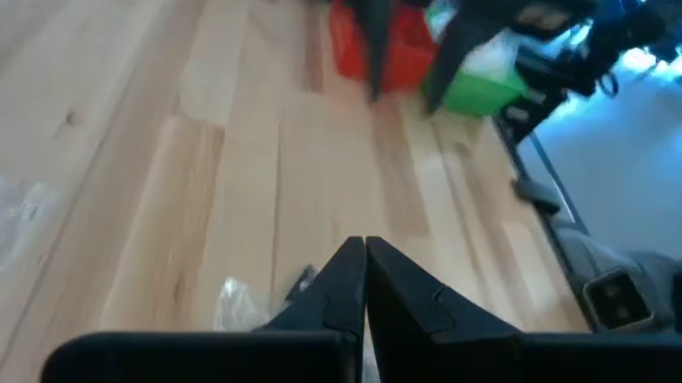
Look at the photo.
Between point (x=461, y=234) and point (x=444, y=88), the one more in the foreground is point (x=444, y=88).
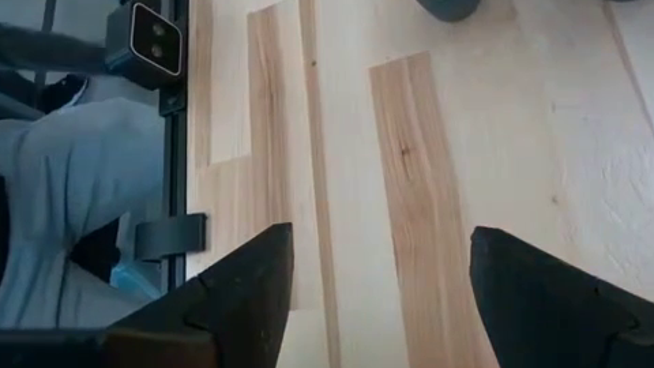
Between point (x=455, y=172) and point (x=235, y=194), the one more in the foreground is point (x=455, y=172).
